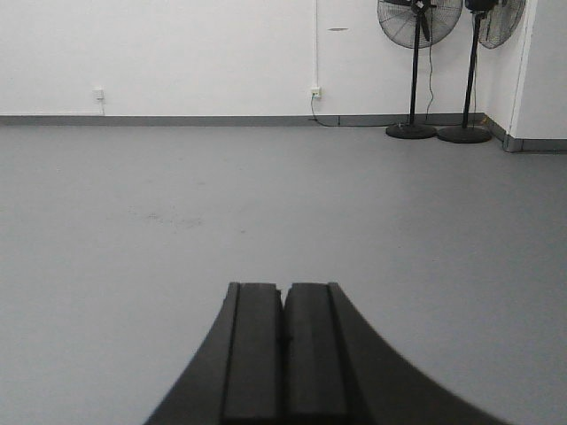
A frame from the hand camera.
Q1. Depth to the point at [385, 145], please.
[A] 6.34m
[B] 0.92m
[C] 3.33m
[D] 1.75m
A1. [C] 3.33m

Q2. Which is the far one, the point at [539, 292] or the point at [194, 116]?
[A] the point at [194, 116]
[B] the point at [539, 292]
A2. [A] the point at [194, 116]

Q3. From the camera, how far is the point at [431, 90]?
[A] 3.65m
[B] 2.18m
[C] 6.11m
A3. [A] 3.65m

